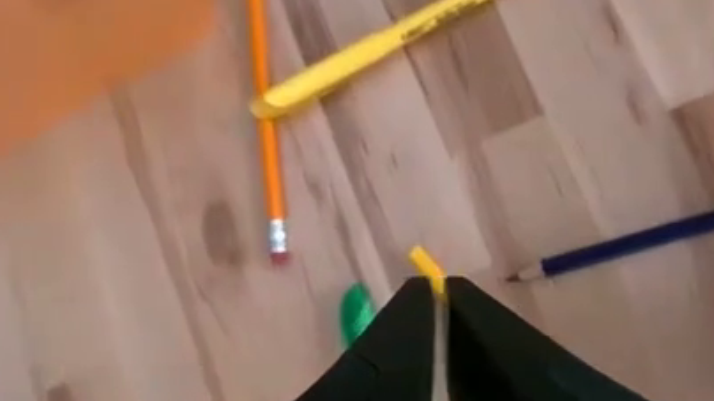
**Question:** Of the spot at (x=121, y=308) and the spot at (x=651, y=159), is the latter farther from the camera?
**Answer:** No.

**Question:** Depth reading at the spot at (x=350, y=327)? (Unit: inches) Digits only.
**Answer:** 9

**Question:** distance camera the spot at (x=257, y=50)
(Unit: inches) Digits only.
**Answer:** 11

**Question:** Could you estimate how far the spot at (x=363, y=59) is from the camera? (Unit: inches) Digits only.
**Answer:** 10

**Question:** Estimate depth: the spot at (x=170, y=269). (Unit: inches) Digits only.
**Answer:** 11

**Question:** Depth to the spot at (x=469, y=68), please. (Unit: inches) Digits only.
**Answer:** 10

